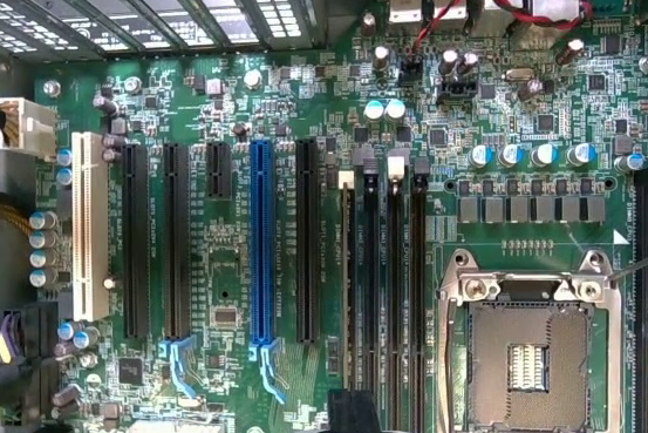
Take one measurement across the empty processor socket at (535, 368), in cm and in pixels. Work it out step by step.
Real size ≈ 4.8 cm
Opposite edges: (470, 366), (586, 370)
Size in the image = √((586 − 470)² + (370 − 366)²) = 116 px
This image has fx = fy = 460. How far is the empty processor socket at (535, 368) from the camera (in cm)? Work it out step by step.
Depth = focal length × real size / size in the image = 460 × 4.8 / 116 = 19.0 cm
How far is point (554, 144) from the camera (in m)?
0.199
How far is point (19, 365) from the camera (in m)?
0.172
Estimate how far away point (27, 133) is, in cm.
20.4
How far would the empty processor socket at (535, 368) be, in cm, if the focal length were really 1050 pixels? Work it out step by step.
Depth = focal length × real size / size in the image = 1050 × 4.8 / 116 = 43.4 cm
